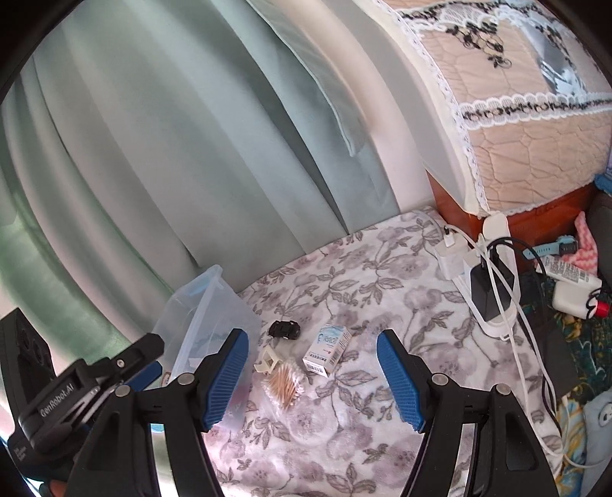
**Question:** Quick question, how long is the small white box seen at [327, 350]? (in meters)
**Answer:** Approx. 0.082m

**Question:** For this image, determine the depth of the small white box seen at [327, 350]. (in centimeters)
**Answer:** Approx. 33.0cm

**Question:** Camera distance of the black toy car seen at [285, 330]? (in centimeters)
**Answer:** Approx. 41.5cm

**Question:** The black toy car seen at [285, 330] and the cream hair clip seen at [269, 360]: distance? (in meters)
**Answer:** Approx. 0.064m

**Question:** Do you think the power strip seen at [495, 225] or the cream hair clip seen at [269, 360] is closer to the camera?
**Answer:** The power strip

